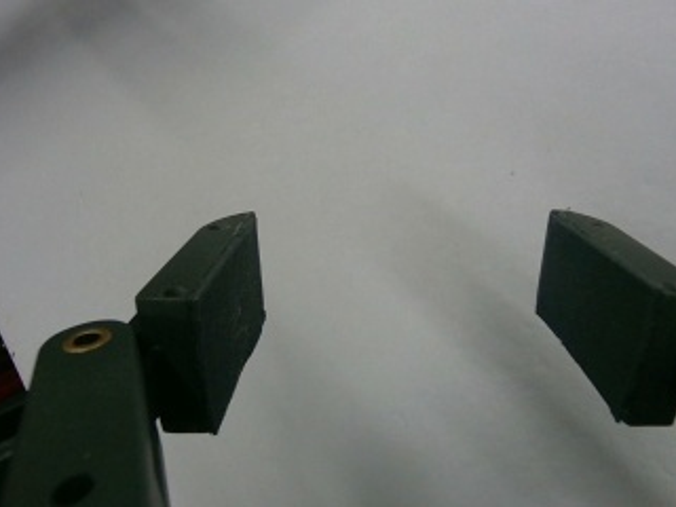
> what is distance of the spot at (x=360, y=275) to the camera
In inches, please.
Maybe 6.3 inches.
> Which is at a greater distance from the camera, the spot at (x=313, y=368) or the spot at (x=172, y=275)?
The spot at (x=313, y=368), it's more distant.
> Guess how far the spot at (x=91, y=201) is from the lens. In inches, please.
Depth: 9.3 inches.
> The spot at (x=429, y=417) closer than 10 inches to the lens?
Yes.
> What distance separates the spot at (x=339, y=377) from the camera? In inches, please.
The depth is 5.8 inches.
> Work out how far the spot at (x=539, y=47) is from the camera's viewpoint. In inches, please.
It's 6.6 inches away.
